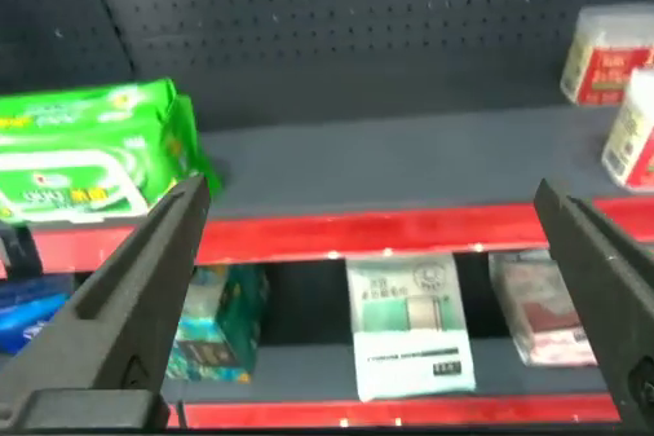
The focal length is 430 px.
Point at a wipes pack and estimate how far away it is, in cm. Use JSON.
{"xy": [75, 155], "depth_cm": 31.8}
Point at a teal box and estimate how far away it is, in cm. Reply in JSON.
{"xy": [219, 327], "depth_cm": 56.4}
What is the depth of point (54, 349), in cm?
7.1
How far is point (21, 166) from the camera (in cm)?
32.5
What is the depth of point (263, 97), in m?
0.53
